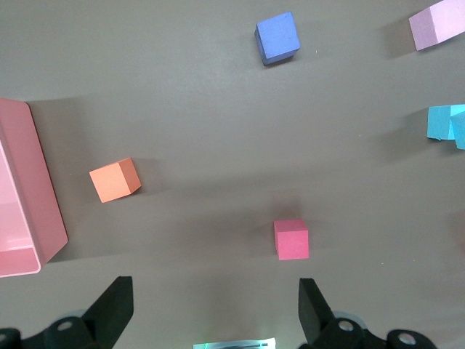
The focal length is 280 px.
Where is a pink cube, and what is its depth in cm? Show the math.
Location: (291, 233)
Edges: (290, 219), (293, 258)
Size in the image = sqrt((293 - 290)^2 + (258 - 219)^2) = 39 px
Physical size: about 7.6 cm
Distance = focal length * physical size / size in the image = 280 * 7.6 / 39 = 54.6 cm
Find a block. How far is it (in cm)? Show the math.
Location: (115, 181)
Edges: (95, 188), (135, 173)
Size in the image = sqrt((135 - 95)^2 + (188 - 173)^2) = 43 px
Physical size: about 7.7 cm
Distance = focal length * physical size / size in the image = 280 * 7.7 / 43 = 50.1 cm
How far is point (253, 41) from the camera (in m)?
0.513
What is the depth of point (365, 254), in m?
0.603
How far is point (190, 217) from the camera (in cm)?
59.0
